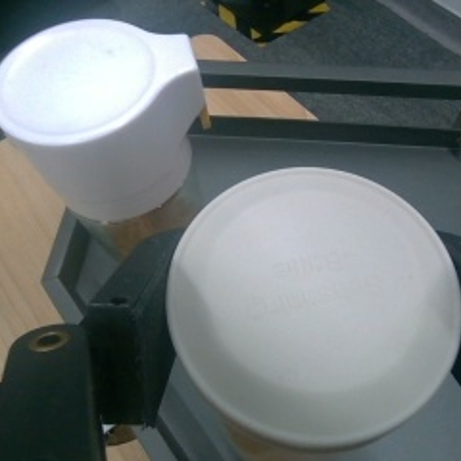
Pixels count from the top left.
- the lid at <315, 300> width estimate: 5.9 centimeters.
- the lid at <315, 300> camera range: 8.5 centimeters.
